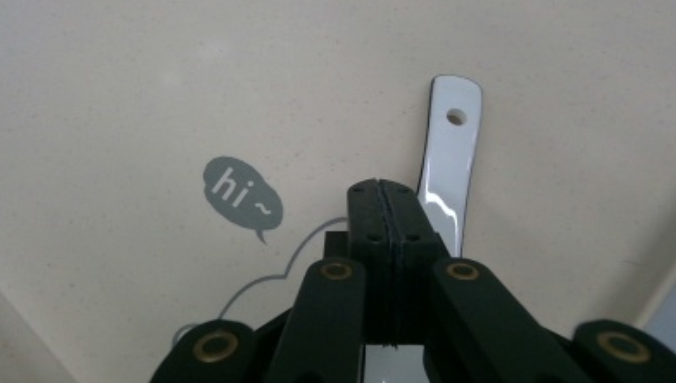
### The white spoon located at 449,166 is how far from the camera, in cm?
12.1 centimeters

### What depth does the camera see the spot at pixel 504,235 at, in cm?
11.7 centimeters

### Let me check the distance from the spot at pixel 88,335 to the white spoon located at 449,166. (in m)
0.124 meters

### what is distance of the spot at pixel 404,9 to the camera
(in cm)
13.7 centimeters

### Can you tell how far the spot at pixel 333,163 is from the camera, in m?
0.125 meters

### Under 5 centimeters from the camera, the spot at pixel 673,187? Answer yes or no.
no

